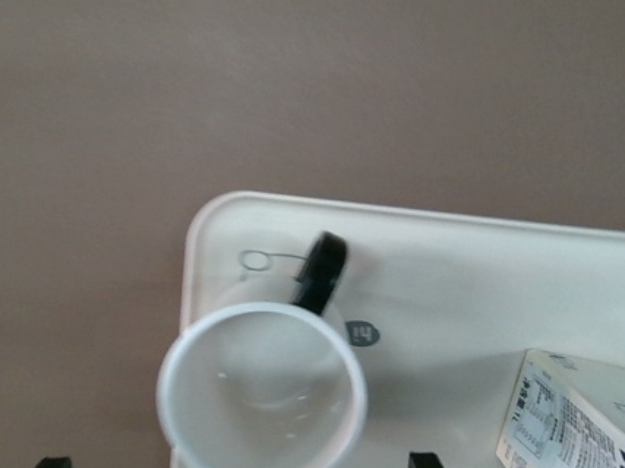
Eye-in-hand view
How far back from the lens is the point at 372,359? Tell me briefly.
About 0.343 metres.

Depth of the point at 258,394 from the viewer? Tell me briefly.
About 0.345 metres.

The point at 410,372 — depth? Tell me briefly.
0.343 metres from the camera.

